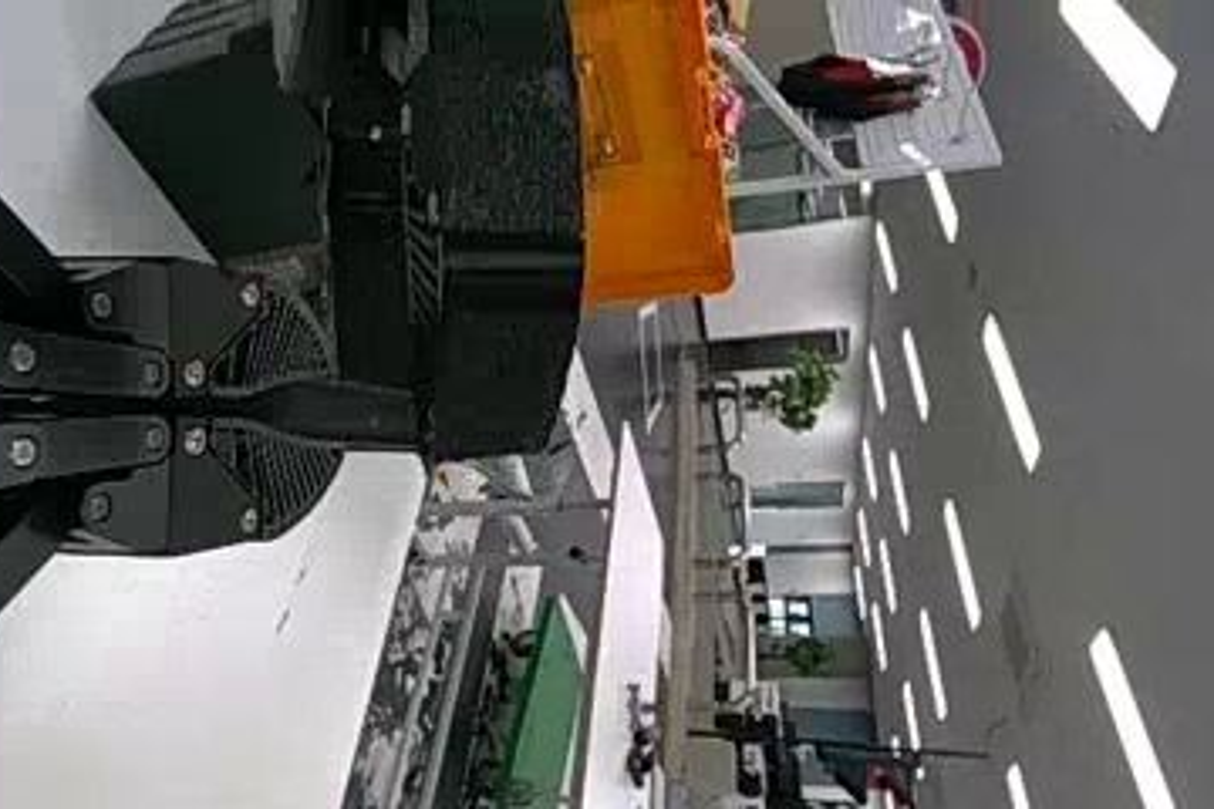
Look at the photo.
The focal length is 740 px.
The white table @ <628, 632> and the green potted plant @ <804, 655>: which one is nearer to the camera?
The white table.
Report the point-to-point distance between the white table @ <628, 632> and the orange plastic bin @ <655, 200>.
122.1cm.
